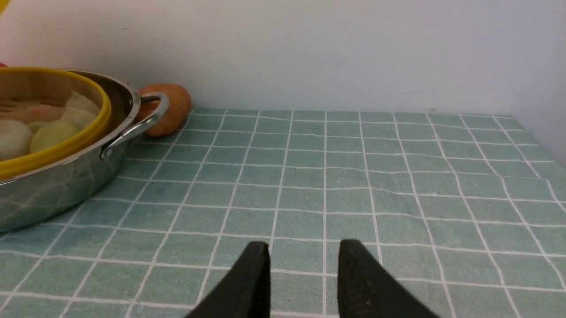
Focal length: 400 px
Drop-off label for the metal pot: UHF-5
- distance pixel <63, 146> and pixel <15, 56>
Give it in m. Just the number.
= 0.306
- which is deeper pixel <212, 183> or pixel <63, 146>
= pixel <212, 183>
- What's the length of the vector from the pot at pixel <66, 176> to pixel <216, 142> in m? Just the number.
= 0.182
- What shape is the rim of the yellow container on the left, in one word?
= Round
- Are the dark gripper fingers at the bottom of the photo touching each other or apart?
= The gripper fingers are apart, with a gap between them.
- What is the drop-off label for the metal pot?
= UHF-5
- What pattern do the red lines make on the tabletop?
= The lines are white, forming a grid.
